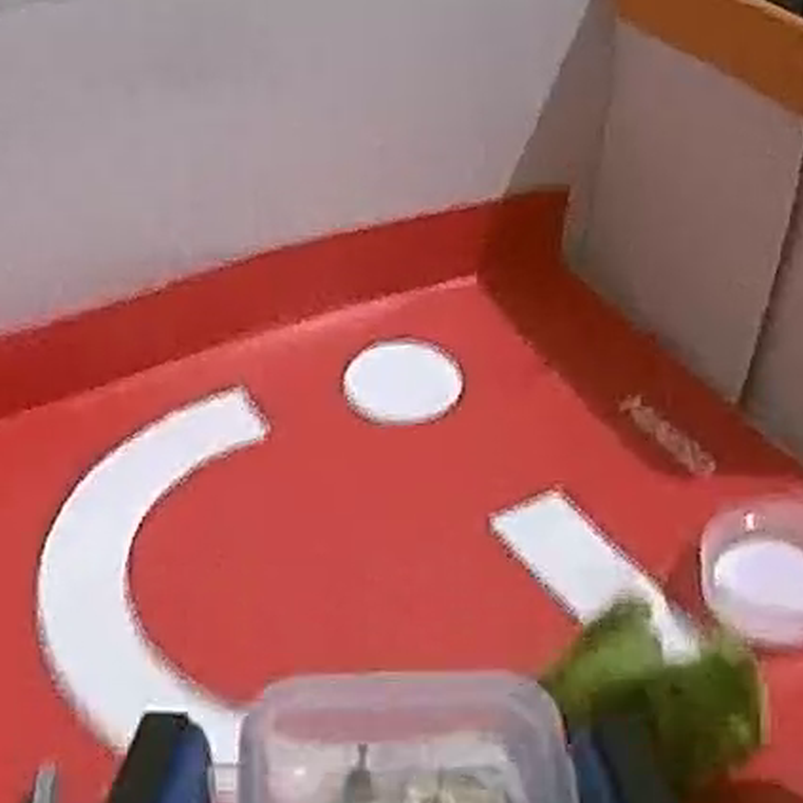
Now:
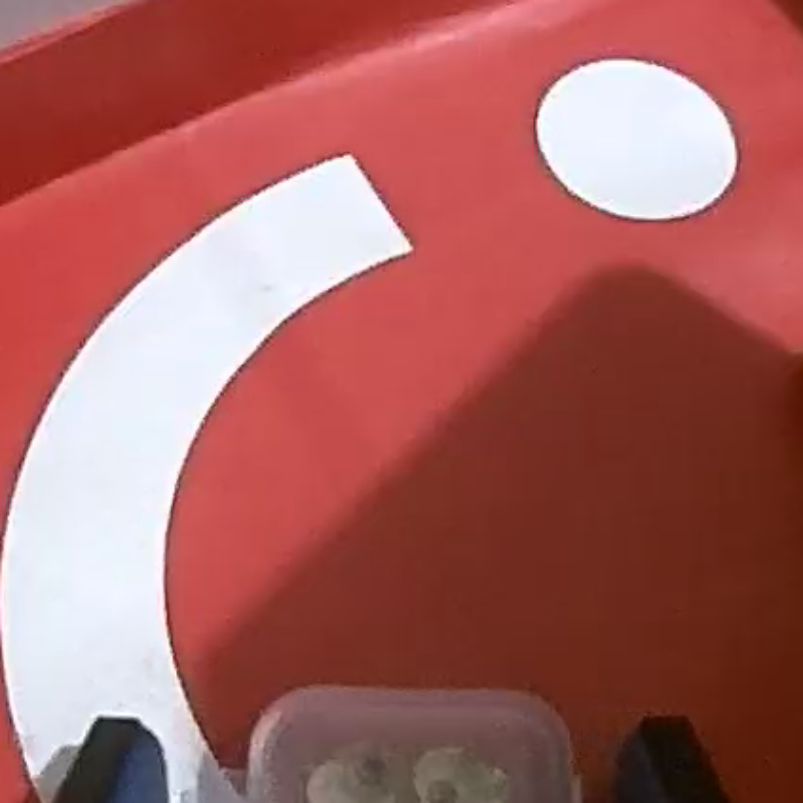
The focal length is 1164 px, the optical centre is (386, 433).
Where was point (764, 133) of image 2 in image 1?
[480, 376]
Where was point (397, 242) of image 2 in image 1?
[261, 431]
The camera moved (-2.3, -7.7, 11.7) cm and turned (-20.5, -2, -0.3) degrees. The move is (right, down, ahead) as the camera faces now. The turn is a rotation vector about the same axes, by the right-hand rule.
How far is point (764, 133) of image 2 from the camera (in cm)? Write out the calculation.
Match in image 1: (480, 376)
Lens distortion: too large to triangulate
Depth by eye ≈ 17.5 cm
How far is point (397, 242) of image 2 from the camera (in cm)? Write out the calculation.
Match in image 1: (261, 431)
Lens distortion: small
Corrected for the turn = (261, 431) rotated by (20.5, 2, 0.3) degrees = (296, -4)
Shift in y = -4 − 242 = -246 px
Pixels from centre = -4 − 433 = -437 px
Depth = (focal length × move down − pixels from centre × move ahead) ÷ shift = (1164 × (-7.7) − (-437) × 11.7) ÷ (-246) = (-8962.8 − (-5112.9)) ÷ (-246) = -3849.9 ÷ (-246) = 15.7 cm
